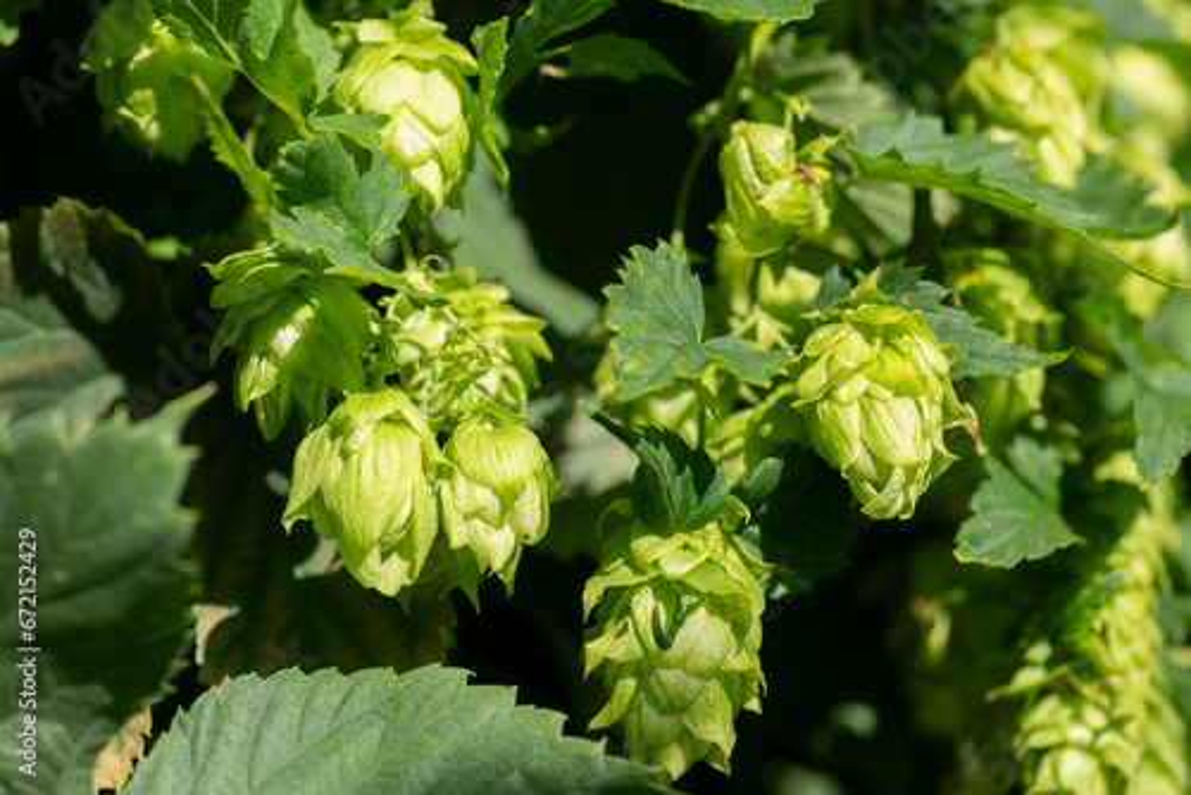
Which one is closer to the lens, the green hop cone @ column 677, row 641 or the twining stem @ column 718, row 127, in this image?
the green hop cone
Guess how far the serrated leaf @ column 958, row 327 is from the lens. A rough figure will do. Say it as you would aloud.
twelve inches
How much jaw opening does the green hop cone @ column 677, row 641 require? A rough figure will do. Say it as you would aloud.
one inch
